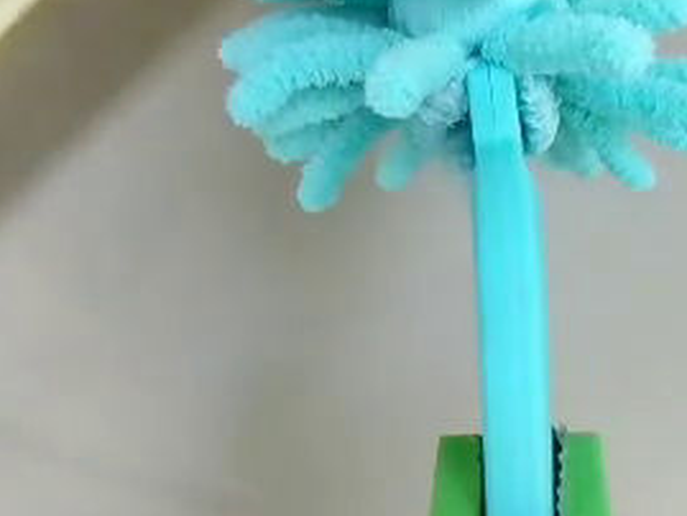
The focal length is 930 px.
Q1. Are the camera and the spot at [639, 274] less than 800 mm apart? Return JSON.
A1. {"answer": true}

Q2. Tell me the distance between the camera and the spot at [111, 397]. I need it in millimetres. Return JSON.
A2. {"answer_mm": 362}

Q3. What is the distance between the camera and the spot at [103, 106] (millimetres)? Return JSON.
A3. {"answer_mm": 367}

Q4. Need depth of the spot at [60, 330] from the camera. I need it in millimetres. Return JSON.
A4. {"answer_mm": 361}

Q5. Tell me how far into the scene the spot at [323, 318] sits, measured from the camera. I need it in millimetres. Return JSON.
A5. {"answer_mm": 371}

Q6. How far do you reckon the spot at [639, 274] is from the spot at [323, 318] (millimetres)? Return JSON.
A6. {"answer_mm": 137}

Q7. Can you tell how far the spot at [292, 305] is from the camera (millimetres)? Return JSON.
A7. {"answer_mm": 370}

